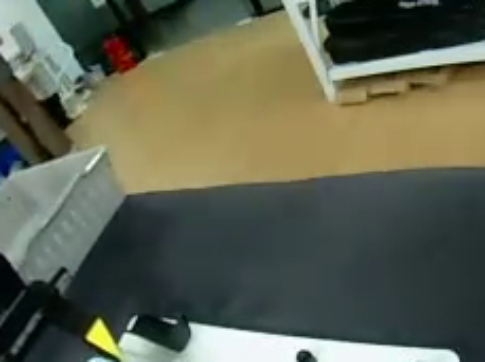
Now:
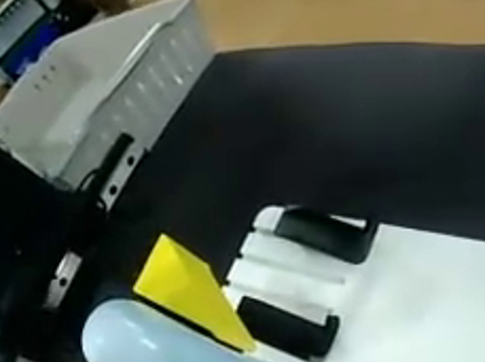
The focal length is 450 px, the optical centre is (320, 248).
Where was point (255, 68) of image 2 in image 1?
[149, 210]
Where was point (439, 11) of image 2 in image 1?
[365, 127]
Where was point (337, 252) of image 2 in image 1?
[167, 347]
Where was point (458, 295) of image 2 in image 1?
out of view
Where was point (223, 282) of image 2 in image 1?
out of view
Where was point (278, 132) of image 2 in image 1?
[154, 262]
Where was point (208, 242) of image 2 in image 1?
hidden
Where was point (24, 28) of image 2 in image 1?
out of view
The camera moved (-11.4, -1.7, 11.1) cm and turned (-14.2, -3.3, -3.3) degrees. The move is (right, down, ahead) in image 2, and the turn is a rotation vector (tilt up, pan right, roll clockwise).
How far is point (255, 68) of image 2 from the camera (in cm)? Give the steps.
Same point in image 1: (149, 210)
Lens distortion: too large to triangulate
Depth by eye ≈ 40.8 cm
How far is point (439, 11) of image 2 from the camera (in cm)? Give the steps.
Same point in image 1: (365, 127)
Lens distortion: too large to triangulate
Depth by eye ≈ 150.7 cm
